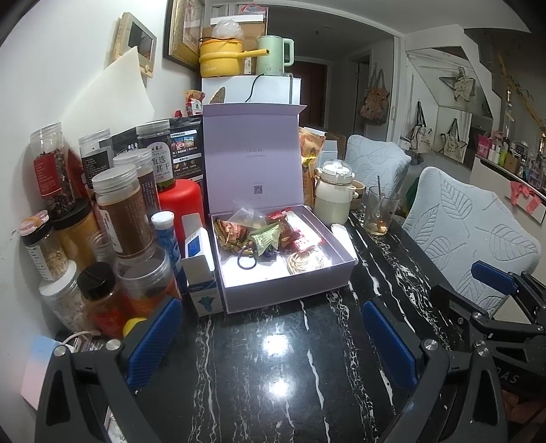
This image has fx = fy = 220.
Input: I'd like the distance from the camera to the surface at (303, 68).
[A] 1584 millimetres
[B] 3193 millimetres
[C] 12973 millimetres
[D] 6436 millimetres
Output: B
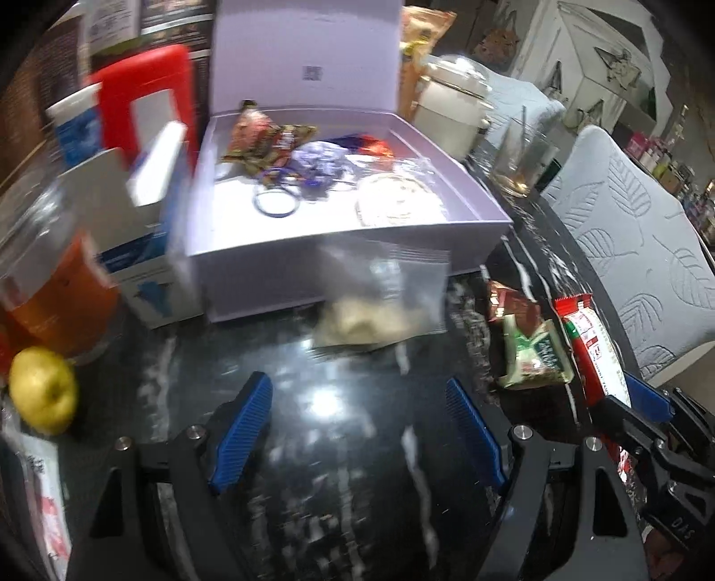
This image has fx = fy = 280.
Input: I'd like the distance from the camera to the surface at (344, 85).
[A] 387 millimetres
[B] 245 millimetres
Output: B
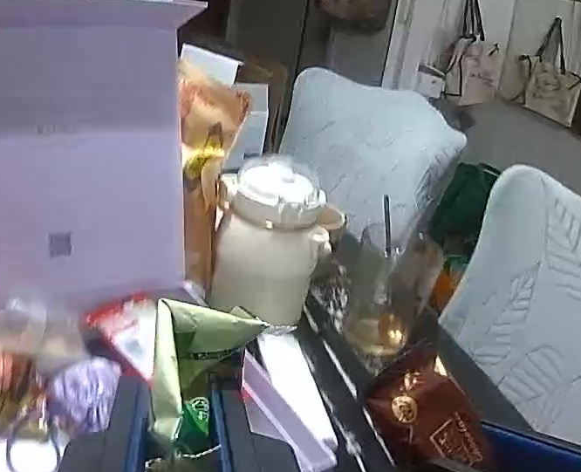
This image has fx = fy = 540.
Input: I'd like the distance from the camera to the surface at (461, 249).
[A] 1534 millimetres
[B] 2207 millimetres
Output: B
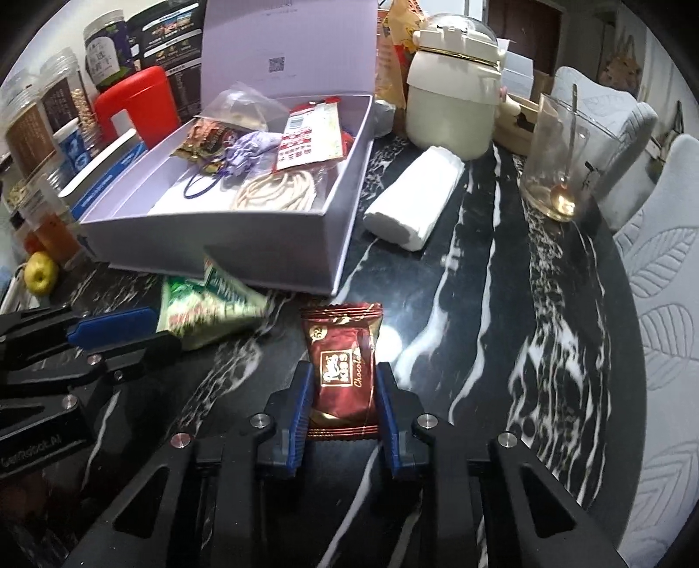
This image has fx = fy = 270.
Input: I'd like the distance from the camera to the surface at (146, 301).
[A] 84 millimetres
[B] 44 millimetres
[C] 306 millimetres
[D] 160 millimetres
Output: D
